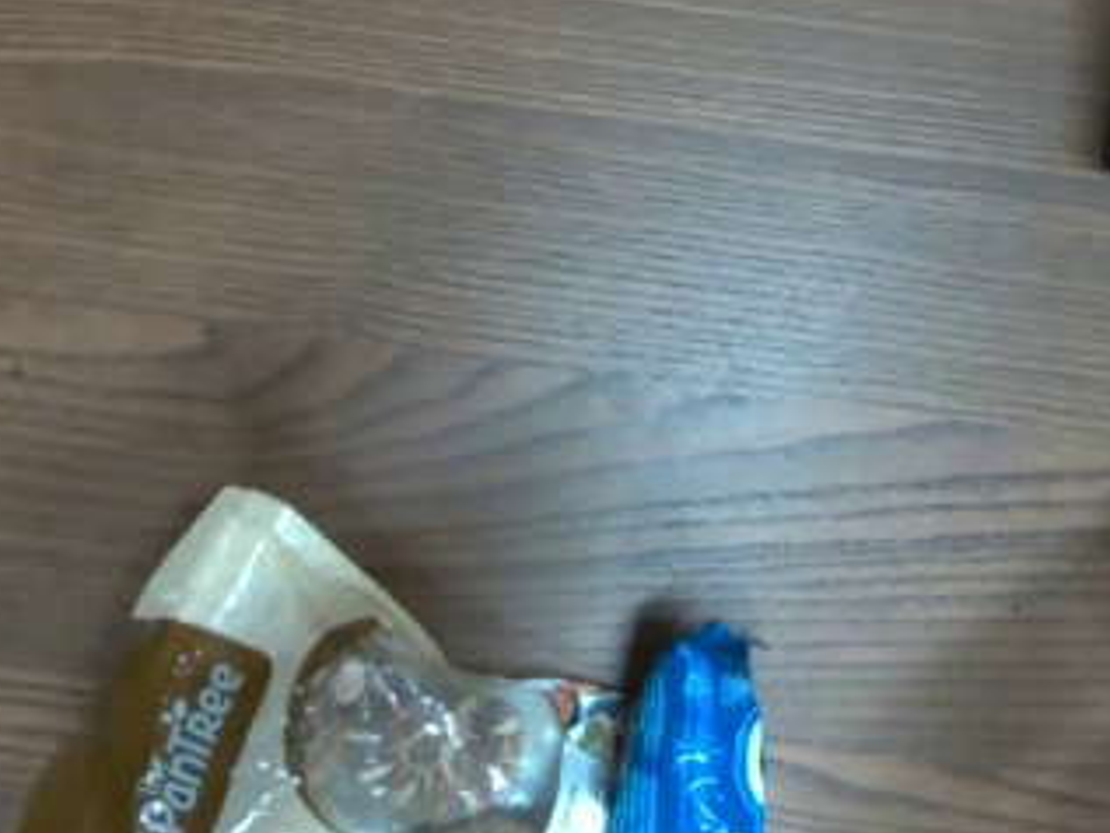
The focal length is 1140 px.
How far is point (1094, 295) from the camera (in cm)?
41.0
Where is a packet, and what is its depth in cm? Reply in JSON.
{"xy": [316, 824], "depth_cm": 34.8}
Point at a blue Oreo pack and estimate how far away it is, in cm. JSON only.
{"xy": [688, 806], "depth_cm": 34.9}
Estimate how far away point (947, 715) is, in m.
0.399
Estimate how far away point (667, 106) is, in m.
0.406
